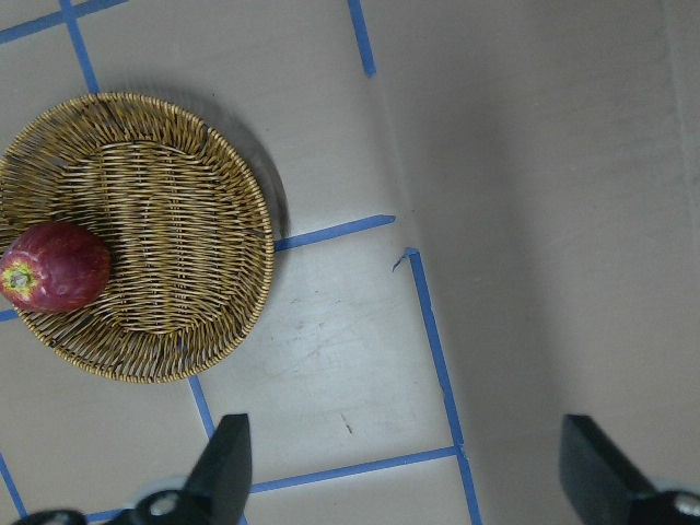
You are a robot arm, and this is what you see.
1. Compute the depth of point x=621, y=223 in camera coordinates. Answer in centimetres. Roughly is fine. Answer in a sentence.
The camera is separated from point x=621, y=223 by 44 cm.
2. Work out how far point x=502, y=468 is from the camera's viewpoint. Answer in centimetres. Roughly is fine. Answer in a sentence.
Point x=502, y=468 has a depth from the camera of 50 cm.
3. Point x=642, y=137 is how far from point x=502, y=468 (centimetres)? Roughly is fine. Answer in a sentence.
The 3D distance between point x=502, y=468 and point x=642, y=137 comes to 33 cm.
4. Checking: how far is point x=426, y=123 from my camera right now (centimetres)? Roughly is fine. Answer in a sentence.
The camera's distance to point x=426, y=123 comes out to 43 cm.
